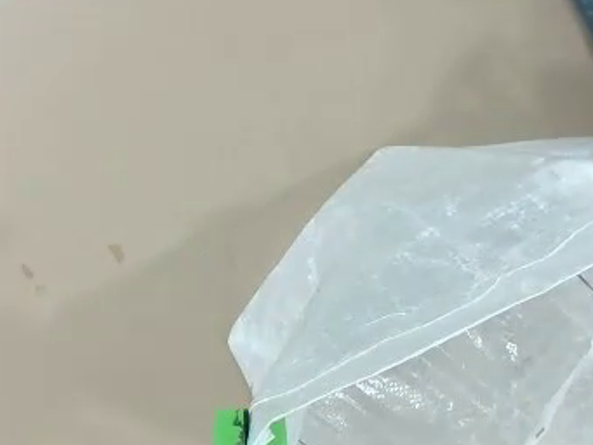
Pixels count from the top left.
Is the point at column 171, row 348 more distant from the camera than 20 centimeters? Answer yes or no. Yes
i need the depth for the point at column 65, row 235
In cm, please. 37.8 centimeters
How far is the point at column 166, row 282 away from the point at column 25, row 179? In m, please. 0.112 meters
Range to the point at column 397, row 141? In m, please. 0.435 meters
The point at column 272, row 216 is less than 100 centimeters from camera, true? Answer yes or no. Yes
